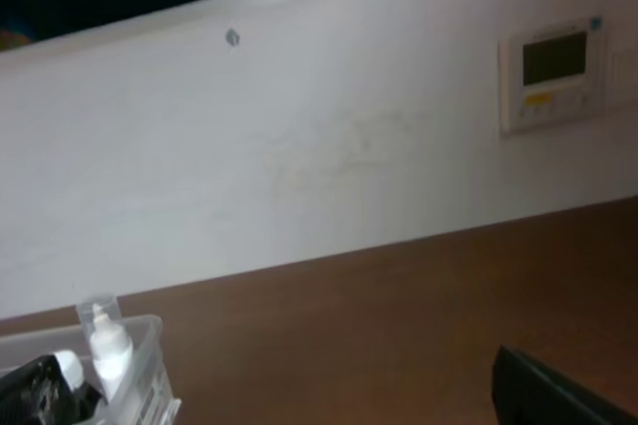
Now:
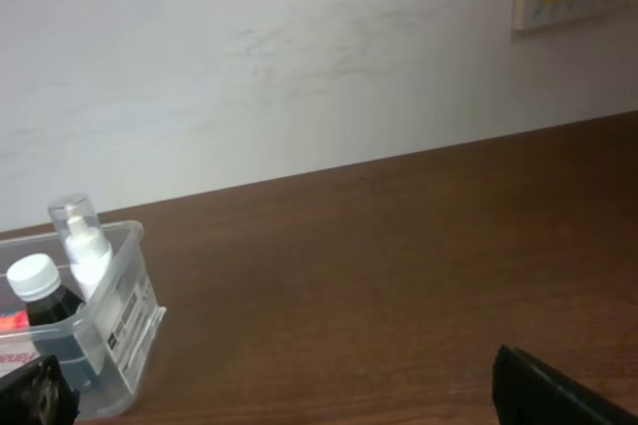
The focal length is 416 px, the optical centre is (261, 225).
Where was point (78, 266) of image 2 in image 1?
[100, 362]
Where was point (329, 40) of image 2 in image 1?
[334, 139]
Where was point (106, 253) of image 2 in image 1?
[127, 349]
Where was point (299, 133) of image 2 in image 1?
[308, 221]
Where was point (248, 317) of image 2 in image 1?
[261, 410]
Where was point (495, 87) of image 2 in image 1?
[492, 178]
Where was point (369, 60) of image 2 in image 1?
[371, 156]
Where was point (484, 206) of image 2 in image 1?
[489, 294]
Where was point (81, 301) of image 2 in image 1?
[101, 397]
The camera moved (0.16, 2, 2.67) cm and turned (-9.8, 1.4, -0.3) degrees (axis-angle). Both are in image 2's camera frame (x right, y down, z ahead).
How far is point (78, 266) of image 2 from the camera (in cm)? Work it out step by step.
Same point in image 1: (100, 362)
Lens distortion: small
With the camera's turn undone = (100, 362) rotated by (9.8, -1.4, 0.3) degrees = (94, 287)
Shift in y = 287 - 266 = 21 px
Pixels from centre = 287 - 225 = 62 px
Depth = (focal length × move down - pixels from centre × move ahead) / shift = (416 × 2 - 62 × 2.67) / 21 = (832 - 165.54) / 21 = 666.46 / 21 = 31.7 cm
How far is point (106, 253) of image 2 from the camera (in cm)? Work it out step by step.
Same point in image 1: (127, 349)
Lens distortion: small
With the camera's turn undone = (127, 349) rotated by (9.8, -1.4, 0.3) degrees = (120, 275)
Shift in y = 275 - 253 = 22 px
Pixels from centre = 275 - 225 = 50 px
Depth = (focal length × move down - pixels from centre × move ahead) / shift = (416 × 2 - 50 × 2.67) / 22 = (832 - 133.5) / 22 = 698.5 / 22 = 31.8 cm
